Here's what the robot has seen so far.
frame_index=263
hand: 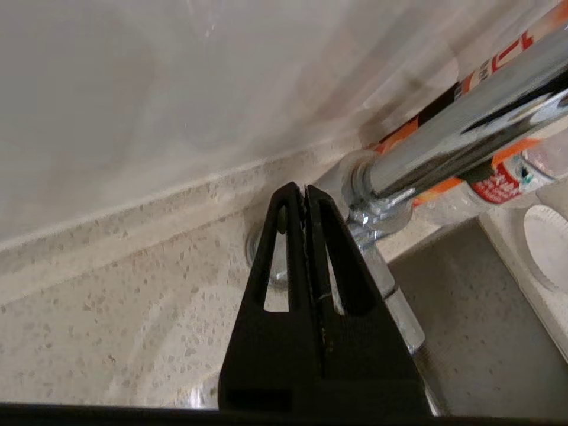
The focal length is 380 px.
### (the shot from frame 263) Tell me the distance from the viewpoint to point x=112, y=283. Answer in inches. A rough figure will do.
8 inches

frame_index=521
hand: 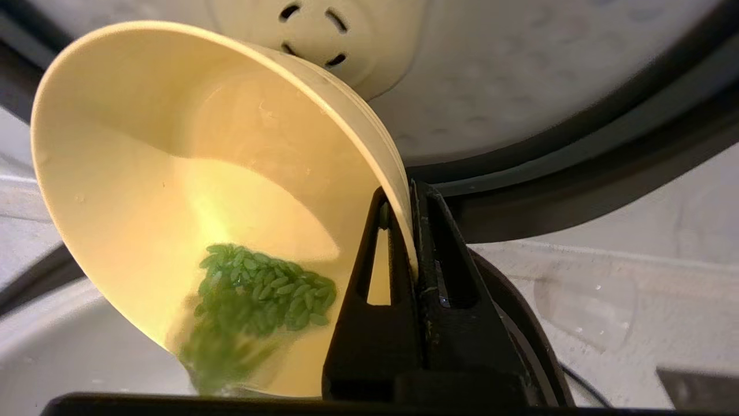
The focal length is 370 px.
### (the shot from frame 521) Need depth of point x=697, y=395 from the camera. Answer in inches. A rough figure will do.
13 inches

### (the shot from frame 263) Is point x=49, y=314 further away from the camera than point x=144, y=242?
no

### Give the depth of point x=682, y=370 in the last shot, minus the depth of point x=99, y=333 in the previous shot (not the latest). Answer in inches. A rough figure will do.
6 inches

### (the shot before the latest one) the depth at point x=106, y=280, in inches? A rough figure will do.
8 inches

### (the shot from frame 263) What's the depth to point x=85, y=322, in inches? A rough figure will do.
8 inches

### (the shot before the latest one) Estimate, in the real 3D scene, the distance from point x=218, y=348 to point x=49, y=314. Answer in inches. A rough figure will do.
4 inches

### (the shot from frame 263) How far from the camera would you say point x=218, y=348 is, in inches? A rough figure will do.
9 inches

